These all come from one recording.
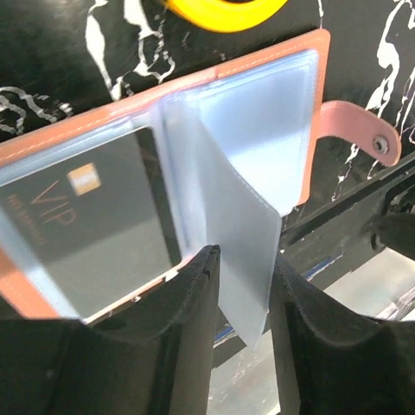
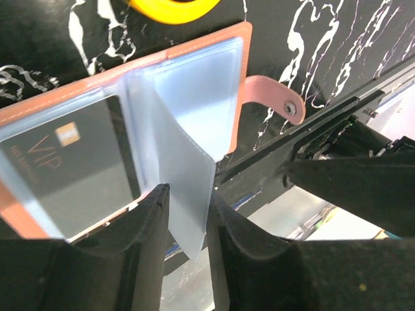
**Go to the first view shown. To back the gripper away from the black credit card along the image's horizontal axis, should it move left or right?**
right

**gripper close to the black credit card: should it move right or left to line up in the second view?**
left

